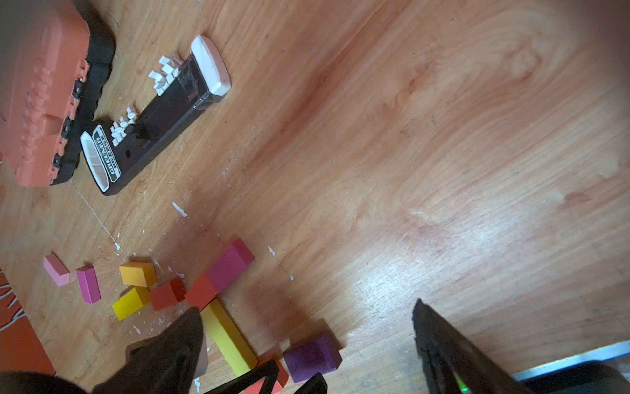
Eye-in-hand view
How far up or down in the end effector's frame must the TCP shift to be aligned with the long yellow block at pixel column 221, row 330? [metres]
Down by 0.172 m
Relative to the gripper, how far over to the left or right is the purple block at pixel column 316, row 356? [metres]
Right by 0.006 m
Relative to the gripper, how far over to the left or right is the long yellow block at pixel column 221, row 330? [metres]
Left by 0.107 m
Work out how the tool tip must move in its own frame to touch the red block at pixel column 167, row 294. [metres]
Left by 0.195 m, then down by 0.164 m, then forward by 0.148 m
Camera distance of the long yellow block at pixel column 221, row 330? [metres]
0.269 m
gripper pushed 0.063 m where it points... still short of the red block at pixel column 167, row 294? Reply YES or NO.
YES
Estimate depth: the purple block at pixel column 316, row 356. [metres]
0.218 m
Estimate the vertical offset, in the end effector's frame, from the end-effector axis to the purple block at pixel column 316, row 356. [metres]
Down by 0.144 m
